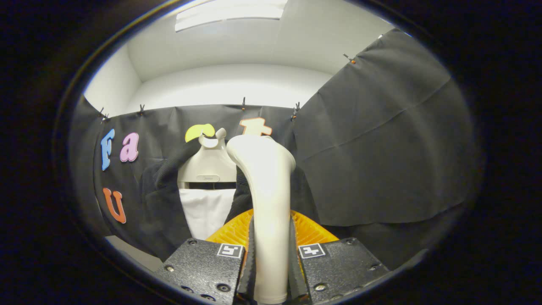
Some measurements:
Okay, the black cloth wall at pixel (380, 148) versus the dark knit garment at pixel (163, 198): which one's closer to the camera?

the dark knit garment

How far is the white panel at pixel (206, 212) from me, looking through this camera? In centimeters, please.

~20.3 cm

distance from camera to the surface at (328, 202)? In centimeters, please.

~53.6 cm

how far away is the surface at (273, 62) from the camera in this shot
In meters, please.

~1.622 m

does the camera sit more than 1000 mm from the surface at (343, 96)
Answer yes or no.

no

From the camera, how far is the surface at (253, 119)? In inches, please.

~32.5 in

